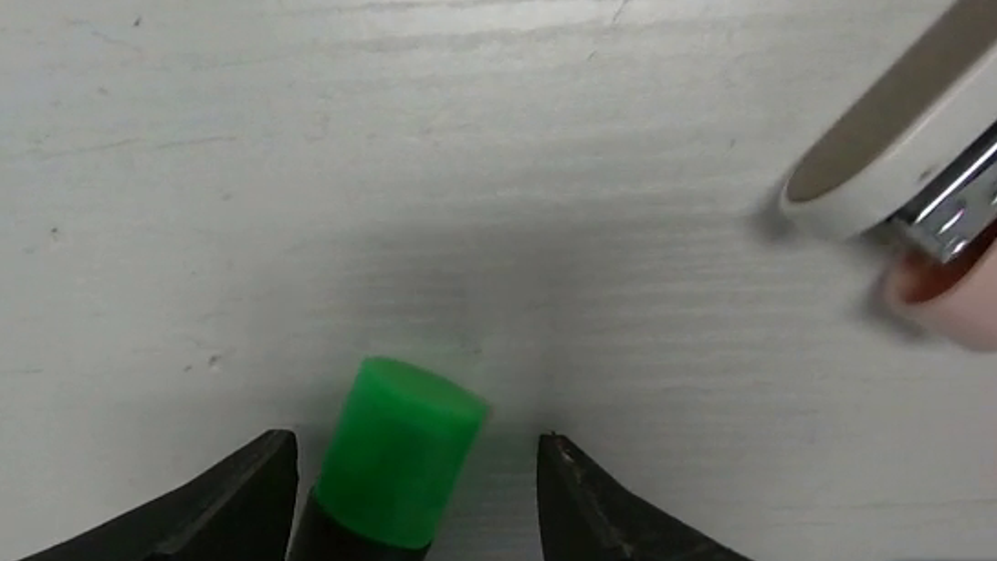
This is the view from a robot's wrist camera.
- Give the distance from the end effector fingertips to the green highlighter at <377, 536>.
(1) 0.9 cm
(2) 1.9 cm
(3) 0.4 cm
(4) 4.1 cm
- 2
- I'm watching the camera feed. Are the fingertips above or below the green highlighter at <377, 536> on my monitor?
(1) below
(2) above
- 2
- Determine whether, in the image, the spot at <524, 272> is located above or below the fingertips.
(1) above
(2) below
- 1
